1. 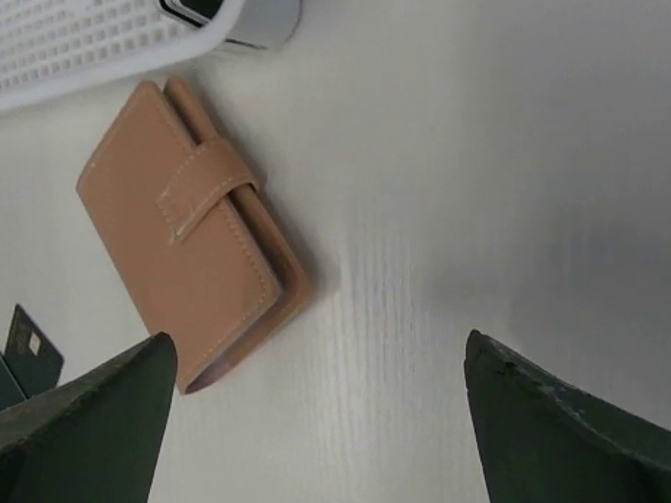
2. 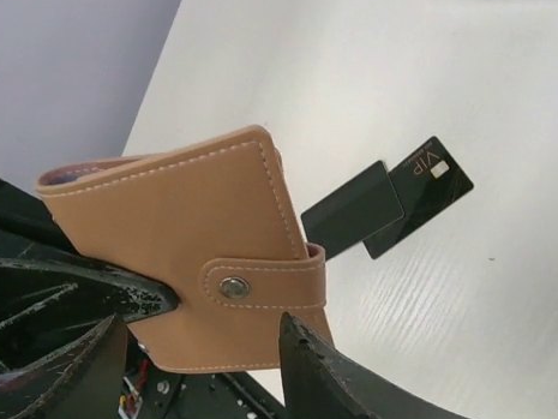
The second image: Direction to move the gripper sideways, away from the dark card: left.
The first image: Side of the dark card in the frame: left.
